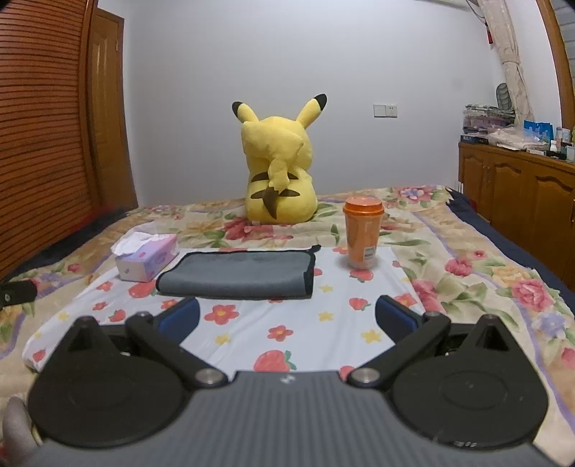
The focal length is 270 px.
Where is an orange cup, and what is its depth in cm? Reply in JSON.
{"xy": [364, 211], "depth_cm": 47.5}
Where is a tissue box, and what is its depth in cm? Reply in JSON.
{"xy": [140, 266], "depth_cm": 49.6}
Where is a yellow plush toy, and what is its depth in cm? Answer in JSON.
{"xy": [278, 151], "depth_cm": 75.6}
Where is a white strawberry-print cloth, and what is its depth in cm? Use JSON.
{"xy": [332, 329], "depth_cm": 35.9}
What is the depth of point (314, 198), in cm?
90.0
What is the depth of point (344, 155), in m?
1.733
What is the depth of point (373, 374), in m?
0.056
